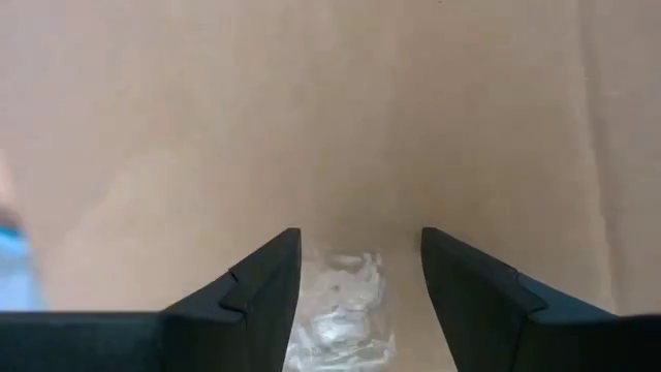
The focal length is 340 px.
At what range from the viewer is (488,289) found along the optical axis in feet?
0.227

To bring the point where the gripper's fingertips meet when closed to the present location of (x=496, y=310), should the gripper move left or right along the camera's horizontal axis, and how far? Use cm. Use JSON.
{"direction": "right", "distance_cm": 2.3}

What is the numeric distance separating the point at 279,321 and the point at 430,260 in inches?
1.87

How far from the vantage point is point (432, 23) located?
110 mm

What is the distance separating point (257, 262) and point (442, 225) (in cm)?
6.8

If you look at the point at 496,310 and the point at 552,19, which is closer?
the point at 496,310

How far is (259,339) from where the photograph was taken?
6.5 centimetres

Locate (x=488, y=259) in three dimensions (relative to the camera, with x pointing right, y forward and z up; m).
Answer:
(0.038, 0.081, -0.017)

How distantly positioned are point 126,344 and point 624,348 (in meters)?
0.058

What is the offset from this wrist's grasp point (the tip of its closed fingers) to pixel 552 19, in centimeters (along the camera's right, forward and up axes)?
(6.0, -0.3, 7.4)

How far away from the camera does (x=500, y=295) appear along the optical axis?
0.214ft

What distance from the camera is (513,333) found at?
0.061 meters

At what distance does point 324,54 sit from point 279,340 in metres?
0.090

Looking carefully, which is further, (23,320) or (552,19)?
(552,19)

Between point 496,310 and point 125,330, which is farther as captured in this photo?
point 496,310

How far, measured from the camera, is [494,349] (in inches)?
2.66

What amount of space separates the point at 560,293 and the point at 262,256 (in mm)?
64

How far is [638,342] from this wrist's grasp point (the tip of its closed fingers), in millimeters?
75

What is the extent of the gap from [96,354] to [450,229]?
0.343ft

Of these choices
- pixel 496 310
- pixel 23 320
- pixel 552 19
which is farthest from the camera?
pixel 552 19

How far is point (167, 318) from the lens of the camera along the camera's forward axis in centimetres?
3.6

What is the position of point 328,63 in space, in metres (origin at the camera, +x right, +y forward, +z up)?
(-0.001, 0.115, 0.043)

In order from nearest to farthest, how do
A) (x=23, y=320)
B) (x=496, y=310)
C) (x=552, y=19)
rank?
(x=23, y=320), (x=496, y=310), (x=552, y=19)

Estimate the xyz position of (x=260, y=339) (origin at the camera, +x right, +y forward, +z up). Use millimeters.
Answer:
(-14, 66, -30)

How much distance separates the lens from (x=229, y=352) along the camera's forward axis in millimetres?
52

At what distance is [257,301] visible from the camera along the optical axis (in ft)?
0.208
